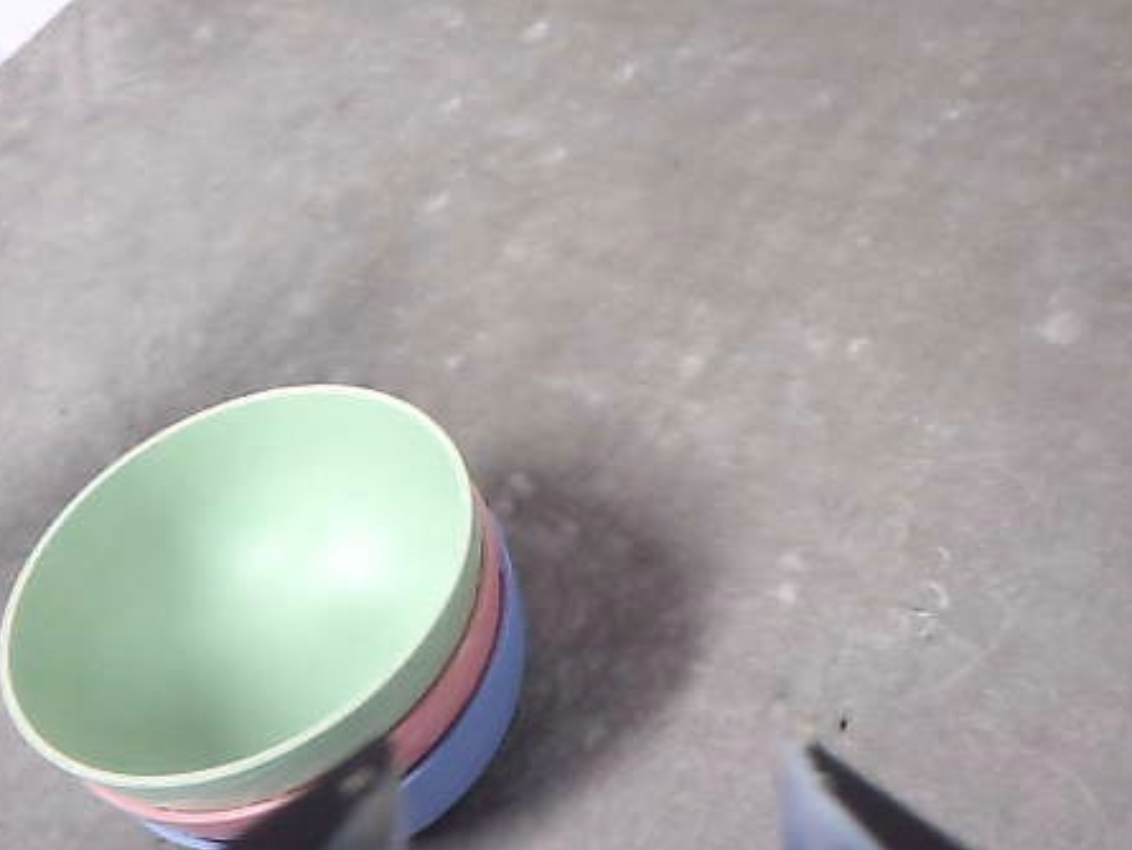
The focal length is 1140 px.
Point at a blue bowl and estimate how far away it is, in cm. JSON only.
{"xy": [474, 739], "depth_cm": 34.8}
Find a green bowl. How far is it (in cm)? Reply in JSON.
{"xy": [253, 591], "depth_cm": 40.6}
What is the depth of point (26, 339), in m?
0.585
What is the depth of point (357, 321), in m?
0.531
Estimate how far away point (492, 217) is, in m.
0.547
